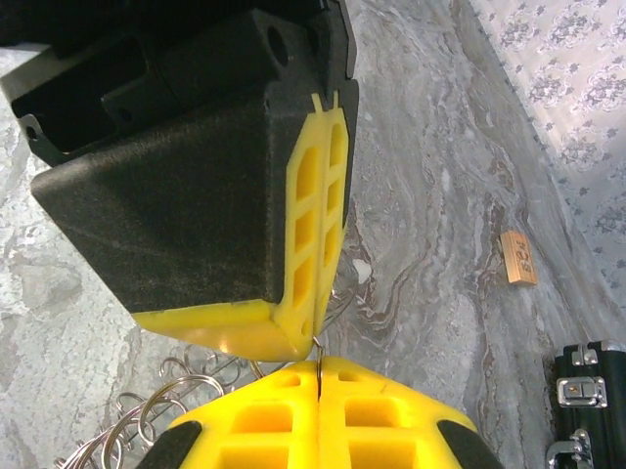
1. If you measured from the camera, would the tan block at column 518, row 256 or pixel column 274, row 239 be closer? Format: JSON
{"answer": "pixel column 274, row 239"}
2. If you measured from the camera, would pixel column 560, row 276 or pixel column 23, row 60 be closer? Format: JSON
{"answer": "pixel column 23, row 60"}
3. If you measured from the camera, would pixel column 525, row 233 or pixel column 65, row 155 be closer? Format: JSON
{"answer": "pixel column 65, row 155"}
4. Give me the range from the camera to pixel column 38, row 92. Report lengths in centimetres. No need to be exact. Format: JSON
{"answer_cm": 7}
